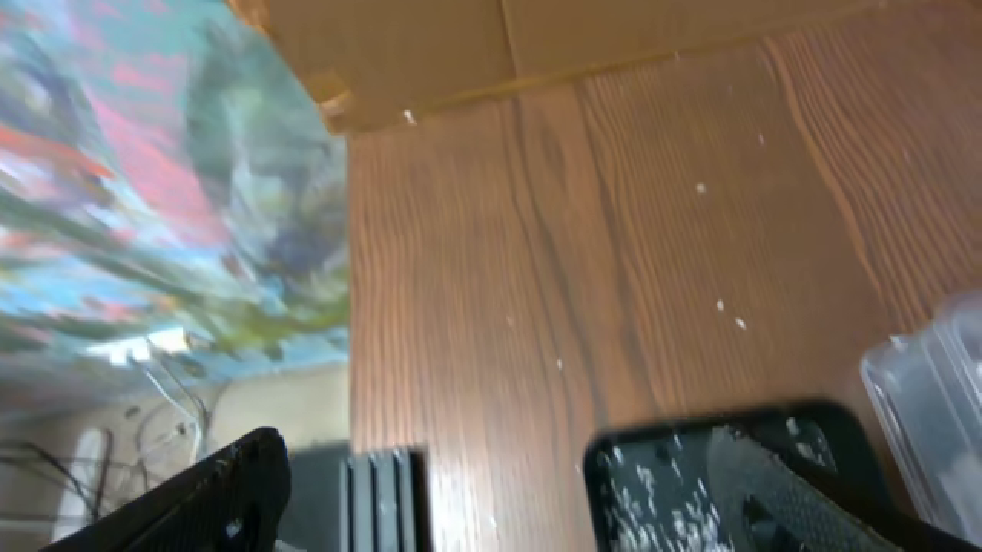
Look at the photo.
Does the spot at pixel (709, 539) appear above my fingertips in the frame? No
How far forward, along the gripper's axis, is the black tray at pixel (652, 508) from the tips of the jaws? 181mm
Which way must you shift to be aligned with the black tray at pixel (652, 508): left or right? Right
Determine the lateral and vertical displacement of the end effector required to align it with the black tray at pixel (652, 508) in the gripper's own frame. 117mm to the right, 240mm down
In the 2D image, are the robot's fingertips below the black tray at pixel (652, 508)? No
